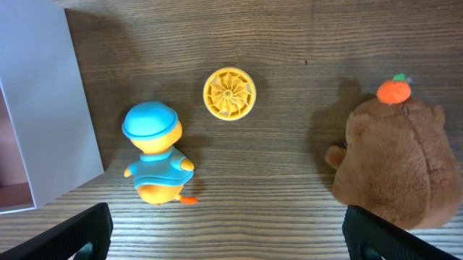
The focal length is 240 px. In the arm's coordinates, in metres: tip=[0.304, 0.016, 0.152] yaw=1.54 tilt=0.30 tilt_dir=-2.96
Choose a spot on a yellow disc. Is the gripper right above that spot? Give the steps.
Yellow disc: at (228, 94)
Spot straight below the gripper: (239, 140)
Offset right in the picture ≈ -0.011 m
Offset up in the picture ≈ 0.050 m
Picture right, in the arm's axes = (cos(yaw), sin(yaw)) = (cos(1.54), sin(1.54)) = (0.031, 1.000)
Picture up, in the arm's axes = (-sin(yaw), cos(yaw)) = (-1.000, 0.031)
Move = offset right * picture right + offset up * picture up = -0.011 * (0.031, 1.000) + 0.050 * (-1.000, 0.031) = (-0.050, -0.009) m
Goal = tip + move = (0.304, 0.016) + (-0.050, -0.009) = (0.254, 0.007) m
Distance to move = sqrt((-0.050)^2 + (-0.009)^2) = 0.051 m
Lined up (within 0.02 m)? 0.051 >= 0.02, so no
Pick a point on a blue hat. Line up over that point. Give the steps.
Blue hat: at (152, 118)
Spot straight below the gripper: (239, 140)
Offset right in the picture ≈ -0.080 m
Offset up in the picture ≈ 0.028 m
Picture right, in the arm's axes = (cos(yaw), sin(yaw)) = (cos(1.54), sin(1.54)) = (0.031, 1.000)
Picture up, in the arm's axes = (-sin(yaw), cos(yaw)) = (-1.000, 0.031)
Move = offset right * picture right + offset up * picture up = -0.080 * (0.031, 1.000) + 0.028 * (-1.000, 0.031) = (-0.030, -0.079) m
Goal = tip + move = (0.304, 0.016) + (-0.030, -0.079) = (0.274, -0.063) m
Distance to move = sqrt((-0.030)^2 + (-0.079)^2) = 0.085 m
Lined up before the move (within 0.02 m)? 0.085 >= 0.02, so no
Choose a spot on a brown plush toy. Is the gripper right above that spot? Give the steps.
Brown plush toy: at (398, 178)
Spot straight below the gripper: (239, 140)
Offset right in the picture ≈ 0.121 m
Offset up in the picture ≈ -0.011 m
Picture right, in the arm's axes = (cos(yaw), sin(yaw)) = (cos(1.54), sin(1.54)) = (0.031, 1.000)
Picture up, in the arm's axes = (-sin(yaw), cos(yaw)) = (-1.000, 0.031)
Move = offset right * picture right + offset up * picture up = 0.121 * (0.031, 1.000) + (-0.011) * (-1.000, 0.031) = (0.015, 0.121) m
Goal = tip + move = (0.304, 0.016) + (0.015, 0.121) = (0.319, 0.137) m
Distance to move = sqrt(0.015^2 + 0.121^2) = 0.122 m
Lined up (within 0.02 m)? 0.122 >= 0.02, so no
